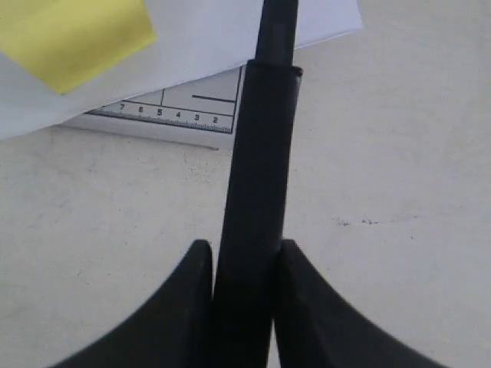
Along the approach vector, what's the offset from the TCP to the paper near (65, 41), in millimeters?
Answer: 80 millimeters
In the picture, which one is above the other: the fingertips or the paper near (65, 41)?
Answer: the paper near (65, 41)
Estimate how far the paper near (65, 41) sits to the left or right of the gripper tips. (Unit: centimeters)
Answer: 7.9 centimeters left
